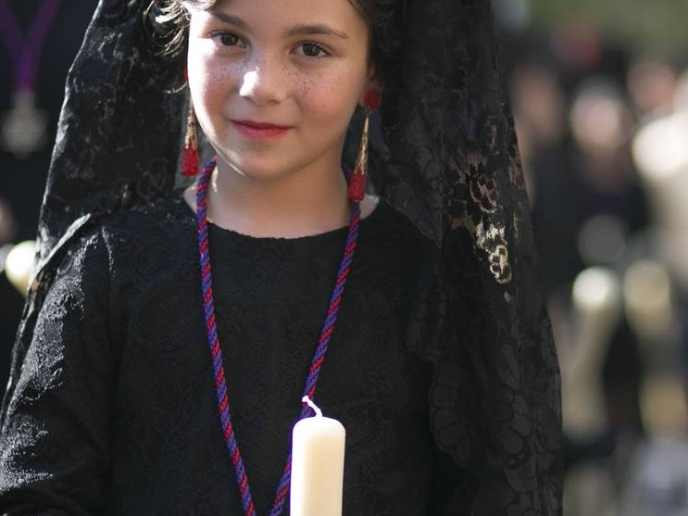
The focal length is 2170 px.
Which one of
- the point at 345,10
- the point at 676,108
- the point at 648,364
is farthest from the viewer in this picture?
the point at 676,108

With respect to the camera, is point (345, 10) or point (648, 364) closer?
point (345, 10)

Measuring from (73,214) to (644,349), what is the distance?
773cm

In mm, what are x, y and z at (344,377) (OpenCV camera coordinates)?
(0, 151, 2741)

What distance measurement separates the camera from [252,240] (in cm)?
277

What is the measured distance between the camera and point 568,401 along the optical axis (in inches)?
324

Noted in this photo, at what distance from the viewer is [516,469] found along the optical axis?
9.14 ft

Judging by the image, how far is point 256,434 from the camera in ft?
8.87

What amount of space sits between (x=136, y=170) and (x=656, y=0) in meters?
24.3

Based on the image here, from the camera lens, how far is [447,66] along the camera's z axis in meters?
2.79

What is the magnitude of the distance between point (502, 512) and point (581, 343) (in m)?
5.39

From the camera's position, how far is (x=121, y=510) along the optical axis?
2726 millimetres

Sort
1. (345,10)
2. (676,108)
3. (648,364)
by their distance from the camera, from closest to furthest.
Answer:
(345,10), (648,364), (676,108)

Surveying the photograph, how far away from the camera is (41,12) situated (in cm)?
418

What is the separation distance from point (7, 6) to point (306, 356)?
168cm

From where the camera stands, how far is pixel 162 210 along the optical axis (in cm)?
283

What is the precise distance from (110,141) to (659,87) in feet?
35.8

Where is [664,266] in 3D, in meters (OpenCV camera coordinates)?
(1.61, 0.04, 10.82)

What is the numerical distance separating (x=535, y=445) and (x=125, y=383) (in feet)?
1.78

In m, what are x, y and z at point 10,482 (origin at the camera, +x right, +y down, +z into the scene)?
(-0.41, 0.27, 2.66)

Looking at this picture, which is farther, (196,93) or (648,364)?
(648,364)

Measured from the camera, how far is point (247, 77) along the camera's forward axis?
2657 millimetres

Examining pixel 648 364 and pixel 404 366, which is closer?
pixel 404 366
